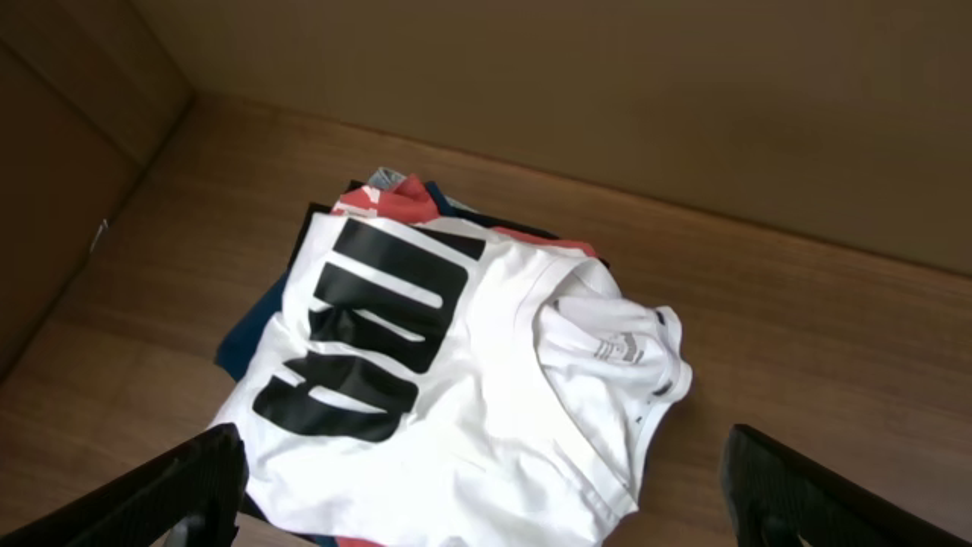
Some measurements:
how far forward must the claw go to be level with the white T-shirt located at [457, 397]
roughly 5.6 inches
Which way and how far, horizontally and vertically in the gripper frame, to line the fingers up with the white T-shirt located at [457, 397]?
left: 0.6 inches and down: 4.2 inches
